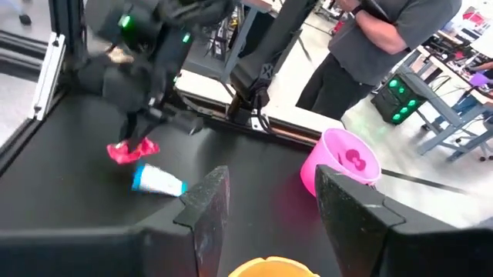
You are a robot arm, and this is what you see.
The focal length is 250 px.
Question: In order to align with the red candy packet, should the arm translate left or right? Answer in JSON.
Answer: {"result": "left"}

Question: To point the jaws dead-on at the orange bucket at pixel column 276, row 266, how much should they move horizontally and vertically in the gripper's frame in cm? Round it. Answer in JSON. Use signs: + is right and up.
Answer: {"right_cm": 2, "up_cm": -18}

Question: If I'm looking through this camera, how far away is the red candy packet in cm? Round it. Answer in JSON.
Answer: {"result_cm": 42}

Question: The orange bucket: how far in front of the fingers, along the direction the hand points in cm? Round it. Answer in JSON.
Answer: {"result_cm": 12}

